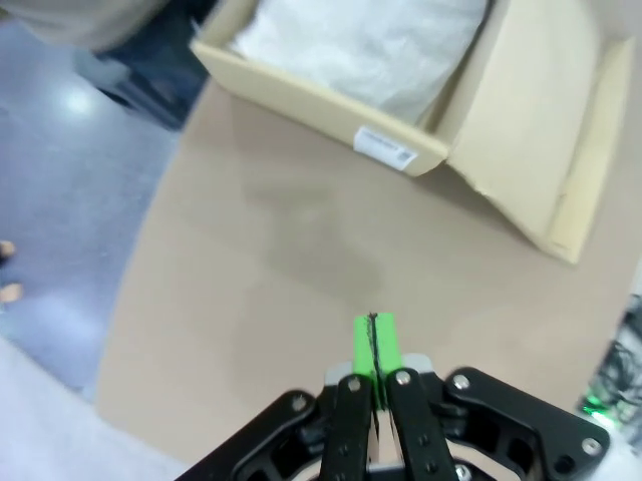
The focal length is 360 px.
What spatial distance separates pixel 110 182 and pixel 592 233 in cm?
150.9

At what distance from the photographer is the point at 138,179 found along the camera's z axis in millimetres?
1266

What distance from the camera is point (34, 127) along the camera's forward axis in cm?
126.5

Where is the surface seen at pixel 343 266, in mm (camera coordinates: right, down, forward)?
(20, 20, 370)

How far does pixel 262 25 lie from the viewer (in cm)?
26.4

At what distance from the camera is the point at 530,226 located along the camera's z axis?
0.34m

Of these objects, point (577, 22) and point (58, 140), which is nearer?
point (577, 22)

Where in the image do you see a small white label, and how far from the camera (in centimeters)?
(386, 149), 28.9 centimeters

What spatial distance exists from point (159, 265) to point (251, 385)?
0.17 meters

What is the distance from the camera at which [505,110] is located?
259 mm

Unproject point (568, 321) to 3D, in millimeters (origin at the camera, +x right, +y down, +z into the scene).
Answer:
(304, 92, 376)

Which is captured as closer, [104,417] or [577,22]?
[577,22]

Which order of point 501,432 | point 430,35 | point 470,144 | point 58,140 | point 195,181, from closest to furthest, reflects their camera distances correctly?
point 501,432 < point 470,144 < point 430,35 < point 195,181 < point 58,140

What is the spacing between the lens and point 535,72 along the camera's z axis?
0.27 meters

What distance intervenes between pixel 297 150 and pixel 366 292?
0.529 feet

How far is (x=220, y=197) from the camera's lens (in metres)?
0.36

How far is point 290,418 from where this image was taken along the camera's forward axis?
95mm

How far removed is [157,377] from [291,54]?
37.2 cm
